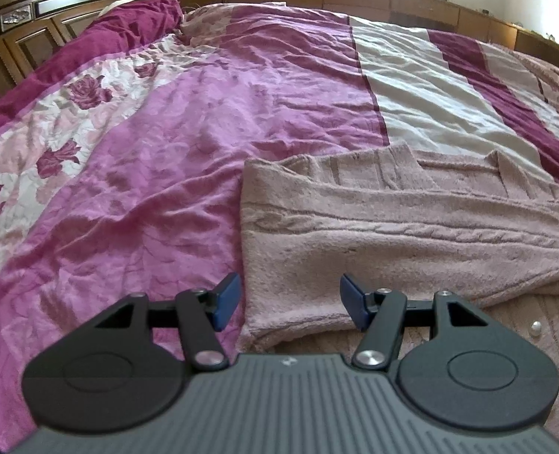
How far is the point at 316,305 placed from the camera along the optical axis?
6.96 inches

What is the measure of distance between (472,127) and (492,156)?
93 millimetres

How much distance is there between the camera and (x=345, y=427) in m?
0.040

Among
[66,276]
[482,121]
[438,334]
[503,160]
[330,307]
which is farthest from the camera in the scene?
[482,121]

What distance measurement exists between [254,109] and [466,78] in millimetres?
565

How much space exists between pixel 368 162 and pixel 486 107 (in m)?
0.385

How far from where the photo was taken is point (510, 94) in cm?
49.1

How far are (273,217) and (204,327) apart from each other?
0.506ft

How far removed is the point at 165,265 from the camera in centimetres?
20.9

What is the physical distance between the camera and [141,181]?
0.284 m

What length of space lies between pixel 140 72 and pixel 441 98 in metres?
0.750

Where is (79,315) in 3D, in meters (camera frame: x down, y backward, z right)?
(0.073, -0.171, -0.161)

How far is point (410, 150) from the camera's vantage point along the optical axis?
29.3 centimetres

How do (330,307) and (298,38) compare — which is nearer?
(330,307)

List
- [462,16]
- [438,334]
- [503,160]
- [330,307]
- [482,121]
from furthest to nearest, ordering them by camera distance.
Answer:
[462,16] > [482,121] > [503,160] > [330,307] > [438,334]

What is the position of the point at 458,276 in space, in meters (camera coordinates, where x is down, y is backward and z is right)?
(0.040, -0.176, 0.135)

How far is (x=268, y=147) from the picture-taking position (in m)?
0.310

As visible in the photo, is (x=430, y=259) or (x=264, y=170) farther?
(x=264, y=170)

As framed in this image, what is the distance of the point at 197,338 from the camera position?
0.070 metres

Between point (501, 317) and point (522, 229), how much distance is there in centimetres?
10.4

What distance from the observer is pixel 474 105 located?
415 mm

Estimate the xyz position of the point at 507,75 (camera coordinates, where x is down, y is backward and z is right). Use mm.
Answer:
(-480, -555, 736)
